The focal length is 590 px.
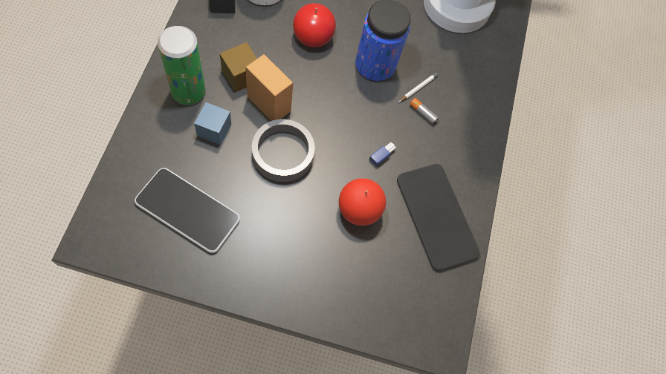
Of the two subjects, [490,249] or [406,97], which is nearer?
[406,97]

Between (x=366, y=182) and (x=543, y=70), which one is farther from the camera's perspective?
(x=543, y=70)

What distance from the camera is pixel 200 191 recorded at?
34.00 inches

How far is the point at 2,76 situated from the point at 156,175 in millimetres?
1037

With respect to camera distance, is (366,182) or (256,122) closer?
(366,182)

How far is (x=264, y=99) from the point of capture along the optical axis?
2.923 ft

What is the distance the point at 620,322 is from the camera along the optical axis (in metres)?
1.54

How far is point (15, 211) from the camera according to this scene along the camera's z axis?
1.49 m

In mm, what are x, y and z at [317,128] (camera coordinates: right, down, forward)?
(-25, -92, 933)

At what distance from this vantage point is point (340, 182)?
902 millimetres

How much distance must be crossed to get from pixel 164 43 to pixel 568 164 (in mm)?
1281

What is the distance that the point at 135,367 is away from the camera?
4.513 ft

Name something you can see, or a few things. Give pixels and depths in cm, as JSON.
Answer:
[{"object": "battery", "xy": [424, 110], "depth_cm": 95.0}, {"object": "pencil", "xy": [419, 86], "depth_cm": 97.5}, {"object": "block", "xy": [212, 123], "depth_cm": 87.3}, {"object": "cube", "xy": [237, 64], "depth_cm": 90.8}]

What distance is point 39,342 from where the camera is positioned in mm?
1375

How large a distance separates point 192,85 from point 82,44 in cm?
99.0

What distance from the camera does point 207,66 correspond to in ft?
3.13

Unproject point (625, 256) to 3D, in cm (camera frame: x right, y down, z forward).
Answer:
(79.4, 18.9, 161.3)

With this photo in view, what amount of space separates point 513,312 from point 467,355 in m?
0.76
